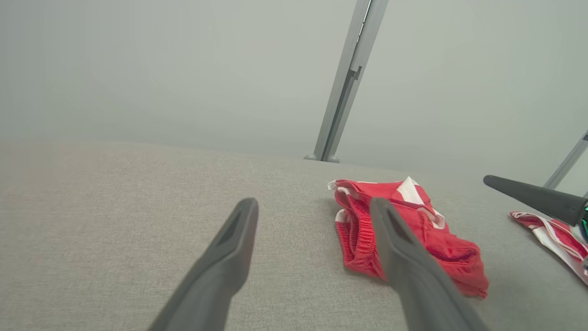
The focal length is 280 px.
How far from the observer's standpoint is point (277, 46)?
2.195 ft

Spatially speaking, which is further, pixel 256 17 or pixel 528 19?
pixel 528 19

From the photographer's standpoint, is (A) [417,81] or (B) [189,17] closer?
(B) [189,17]

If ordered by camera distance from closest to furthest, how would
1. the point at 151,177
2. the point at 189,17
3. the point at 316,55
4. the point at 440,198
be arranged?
the point at 151,177
the point at 440,198
the point at 189,17
the point at 316,55

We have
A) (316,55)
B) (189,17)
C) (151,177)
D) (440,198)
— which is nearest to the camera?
(151,177)

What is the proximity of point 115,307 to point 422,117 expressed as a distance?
0.854 metres

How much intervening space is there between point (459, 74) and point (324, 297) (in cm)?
80.0

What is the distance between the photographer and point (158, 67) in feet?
2.085

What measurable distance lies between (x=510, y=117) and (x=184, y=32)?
3.274 ft

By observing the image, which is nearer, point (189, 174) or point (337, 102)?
point (189, 174)

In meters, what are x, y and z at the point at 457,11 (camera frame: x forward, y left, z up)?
(0.704, -0.421, 0.398)

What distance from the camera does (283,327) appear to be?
21.9 centimetres

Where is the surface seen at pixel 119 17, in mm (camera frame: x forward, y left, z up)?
(576, 333, 283)

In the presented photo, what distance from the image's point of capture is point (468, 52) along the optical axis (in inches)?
29.91

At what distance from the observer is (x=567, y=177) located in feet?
3.476

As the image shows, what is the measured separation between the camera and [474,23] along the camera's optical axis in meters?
0.724

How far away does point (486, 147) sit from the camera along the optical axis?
0.928 metres

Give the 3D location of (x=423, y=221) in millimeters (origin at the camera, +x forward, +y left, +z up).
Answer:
(279, -135, -58)

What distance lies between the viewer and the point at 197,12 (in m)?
0.603

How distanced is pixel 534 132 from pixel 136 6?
1.237 m

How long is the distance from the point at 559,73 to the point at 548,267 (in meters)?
0.825

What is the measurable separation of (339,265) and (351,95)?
57.5 cm

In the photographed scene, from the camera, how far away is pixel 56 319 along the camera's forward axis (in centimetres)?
19.3
